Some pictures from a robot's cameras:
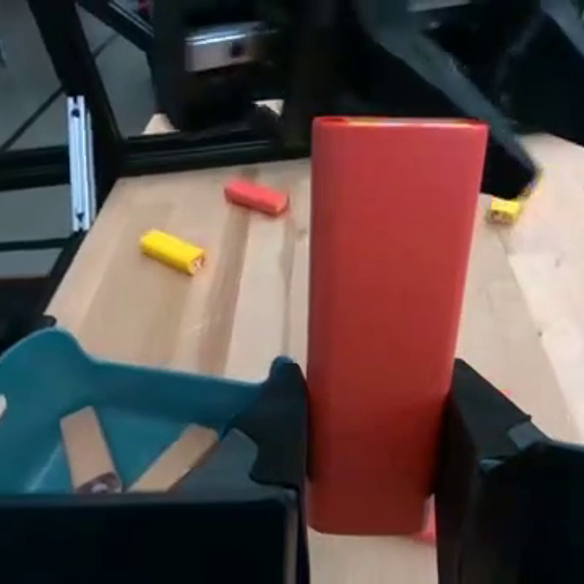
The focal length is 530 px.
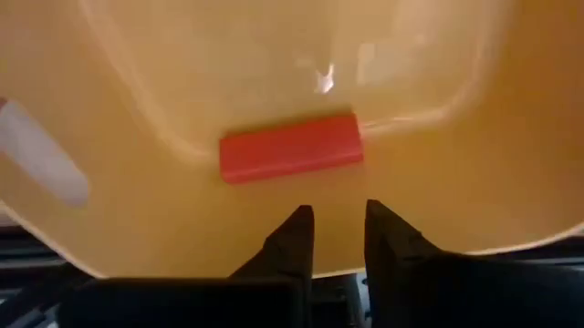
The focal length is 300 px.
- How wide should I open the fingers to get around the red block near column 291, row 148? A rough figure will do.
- around 1 inch
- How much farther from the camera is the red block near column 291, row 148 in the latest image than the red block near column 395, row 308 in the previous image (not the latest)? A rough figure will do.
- 3 inches
